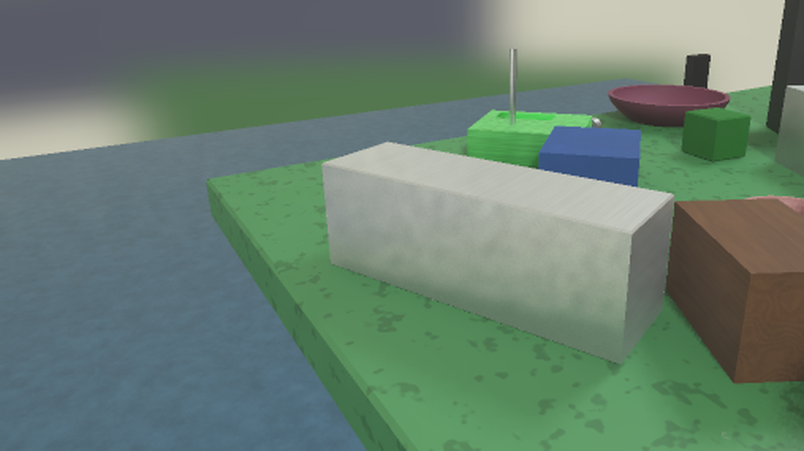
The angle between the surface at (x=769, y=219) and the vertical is 90°.
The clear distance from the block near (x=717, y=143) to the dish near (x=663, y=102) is 4.7 centimeters.
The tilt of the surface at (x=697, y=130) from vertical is 0°.
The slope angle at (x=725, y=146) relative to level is 90°.
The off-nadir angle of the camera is 68°.
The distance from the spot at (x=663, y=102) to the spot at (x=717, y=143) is 18.5 centimeters.
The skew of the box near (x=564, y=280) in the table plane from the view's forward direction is 48°.
